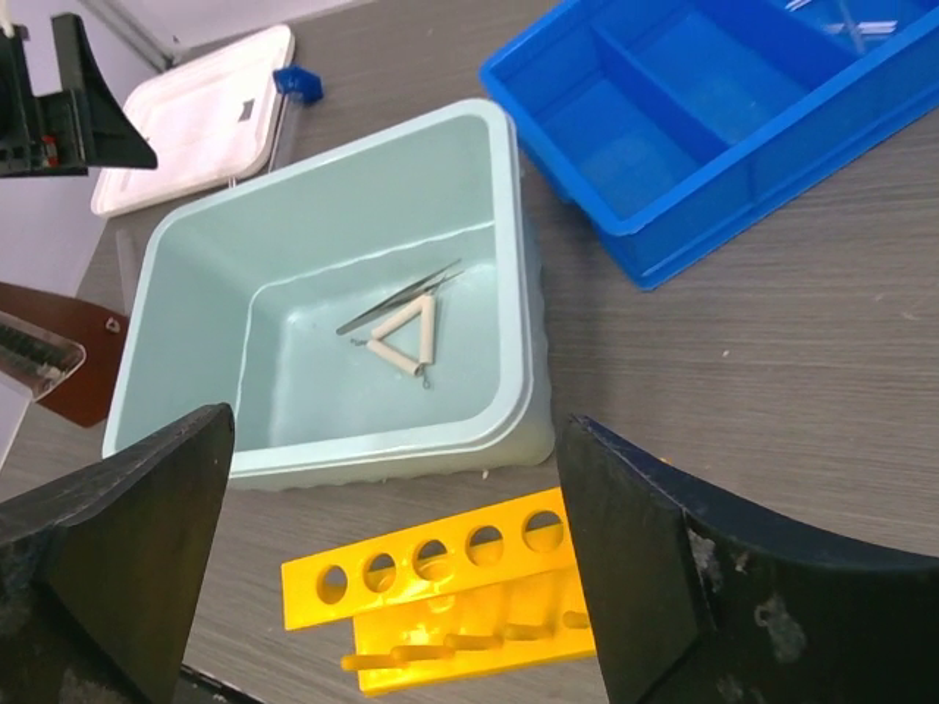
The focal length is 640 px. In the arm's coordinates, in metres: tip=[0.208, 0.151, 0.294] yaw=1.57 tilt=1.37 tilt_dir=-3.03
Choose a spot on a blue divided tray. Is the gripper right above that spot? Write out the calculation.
Blue divided tray: at (734, 101)
Spot straight below the gripper: (632, 571)
Gap right in the picture ≈ 0.121 m
Gap up in the picture ≈ 0.316 m
Picture right, in the arm's axes = (cos(yaw), sin(yaw)) = (cos(1.57), sin(1.57)) = (0.001, 1.000)
Picture up, in the arm's axes = (-sin(yaw), cos(yaw)) = (-1.000, 0.001)
Move = gap right × picture right + gap up × picture up = 0.121 × (0.001, 1.000) + 0.316 × (-1.000, 0.001) = (-0.316, 0.121) m
New position = tip + move = (0.208, 0.151) + (-0.316, 0.121) = (-0.108, 0.272) m
Distance to move = √((-0.316)² + 0.121²) = 0.338 m
Lined up (within 0.02 m)? 0.338 ≥ 0.02, so no
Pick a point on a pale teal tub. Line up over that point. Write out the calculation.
Pale teal tub: at (283, 253)
Spot straight below the gripper: (632, 571)
Gap right in the picture ≈ -0.221 m
Gap up in the picture ≈ 0.250 m
Picture right, in the arm's axes = (cos(yaw), sin(yaw)) = (cos(1.57), sin(1.57)) = (0.001, 1.000)
Picture up, in the arm's axes = (-sin(yaw), cos(yaw)) = (-1.000, 0.001)
Move = gap right × picture right + gap up × picture up = -0.221 × (0.001, 1.000) + 0.250 × (-1.000, 0.001) = (-0.250, -0.221) m
New position = tip + move = (0.208, 0.151) + (-0.250, -0.221) = (-0.042, -0.070) m
Distance to move = √((-0.250)² + (-0.221)²) = 0.334 m
Lined up to begin with (within 0.02 m)? 0.334 ≥ 0.02, so no
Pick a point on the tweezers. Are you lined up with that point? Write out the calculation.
Tweezers: at (436, 279)
Spot straight below the gripper: (632, 571)
Gap right in the picture ≈ -0.117 m
Gap up in the picture ≈ 0.231 m
Picture right, in the arm's axes = (cos(yaw), sin(yaw)) = (cos(1.57), sin(1.57)) = (0.001, 1.000)
Picture up, in the arm's axes = (-sin(yaw), cos(yaw)) = (-1.000, 0.001)
Move = gap right × picture right + gap up × picture up = -0.117 × (0.001, 1.000) + 0.231 × (-1.000, 0.001) = (-0.231, -0.117) m
New position = tip + move = (0.208, 0.151) + (-0.231, -0.117) = (-0.023, 0.034) m
Distance to move = √((-0.231)² + (-0.117)²) = 0.259 m
Lined up (within 0.02 m)? 0.259 ≥ 0.02, so no
